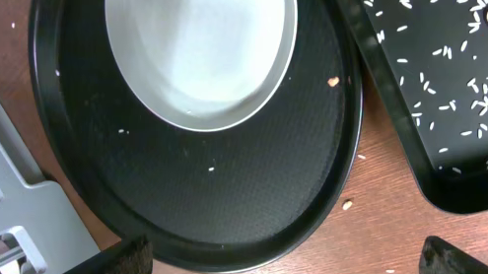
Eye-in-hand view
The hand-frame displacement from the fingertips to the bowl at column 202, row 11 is 7.3 cm to the left, 5.3 cm up and 22.8 cm forward.
